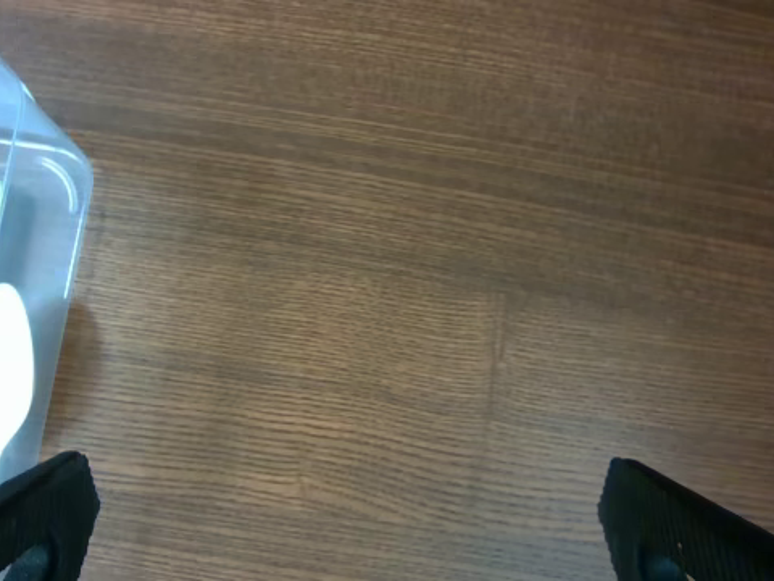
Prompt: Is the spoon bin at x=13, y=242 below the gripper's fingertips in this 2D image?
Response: no

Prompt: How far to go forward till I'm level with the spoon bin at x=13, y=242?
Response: 0.138 m

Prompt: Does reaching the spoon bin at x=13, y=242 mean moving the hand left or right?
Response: left

